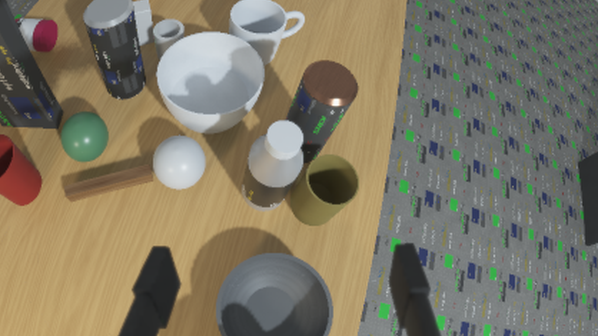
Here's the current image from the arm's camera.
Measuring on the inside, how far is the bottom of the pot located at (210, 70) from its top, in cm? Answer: Approx. 5.4cm
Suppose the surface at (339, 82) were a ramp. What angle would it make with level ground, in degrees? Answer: Approx. 0 deg
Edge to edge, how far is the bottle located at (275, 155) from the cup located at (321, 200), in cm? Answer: Approx. 0.7cm
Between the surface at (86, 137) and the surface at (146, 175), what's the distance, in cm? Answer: Approx. 7.8cm
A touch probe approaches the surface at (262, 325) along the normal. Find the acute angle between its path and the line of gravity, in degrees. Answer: Approx. 1 deg
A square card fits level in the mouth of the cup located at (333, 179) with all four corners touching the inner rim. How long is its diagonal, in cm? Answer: Approx. 5.1cm
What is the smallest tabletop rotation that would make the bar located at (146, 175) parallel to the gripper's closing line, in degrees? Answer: Approx. 19 deg
